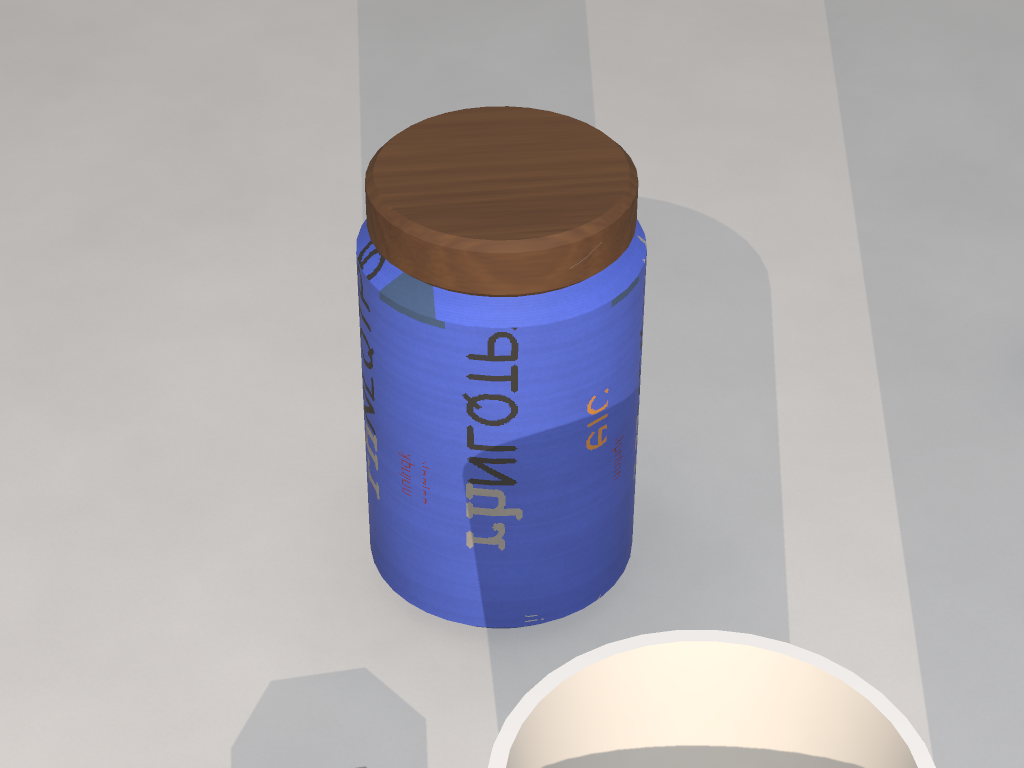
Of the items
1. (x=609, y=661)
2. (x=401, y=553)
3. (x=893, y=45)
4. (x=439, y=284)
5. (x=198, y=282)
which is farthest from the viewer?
(x=893, y=45)

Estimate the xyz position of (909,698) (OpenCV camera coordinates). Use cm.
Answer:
(9.6, 7.6, 51.6)

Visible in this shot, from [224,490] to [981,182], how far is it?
0.927 ft

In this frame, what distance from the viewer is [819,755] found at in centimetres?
38.4

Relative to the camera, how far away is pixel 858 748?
376 mm

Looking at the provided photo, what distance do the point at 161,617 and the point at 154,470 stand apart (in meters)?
0.059

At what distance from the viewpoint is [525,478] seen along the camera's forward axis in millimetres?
498

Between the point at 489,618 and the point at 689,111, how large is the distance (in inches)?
10.78

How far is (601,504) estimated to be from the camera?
1.691 feet

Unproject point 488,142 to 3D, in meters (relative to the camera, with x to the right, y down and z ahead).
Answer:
(-0.005, -0.056, 0.496)

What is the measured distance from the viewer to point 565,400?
0.488 m

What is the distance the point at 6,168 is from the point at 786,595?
0.316 metres

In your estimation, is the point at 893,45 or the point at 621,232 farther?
the point at 893,45

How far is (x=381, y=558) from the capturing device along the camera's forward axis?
536 millimetres

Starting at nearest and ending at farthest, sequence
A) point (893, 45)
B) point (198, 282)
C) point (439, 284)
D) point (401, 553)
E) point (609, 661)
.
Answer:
point (609, 661) → point (439, 284) → point (401, 553) → point (198, 282) → point (893, 45)

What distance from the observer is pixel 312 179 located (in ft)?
2.312

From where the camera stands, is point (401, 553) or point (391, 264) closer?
point (391, 264)

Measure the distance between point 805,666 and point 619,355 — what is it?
0.131 metres

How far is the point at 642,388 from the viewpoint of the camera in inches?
24.18

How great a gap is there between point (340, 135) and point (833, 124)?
0.170 m

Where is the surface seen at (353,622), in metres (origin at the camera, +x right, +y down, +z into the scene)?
(-0.040, 0.060, 0.536)

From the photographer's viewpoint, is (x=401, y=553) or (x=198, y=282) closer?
(x=401, y=553)

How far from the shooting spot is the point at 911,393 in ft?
2.010
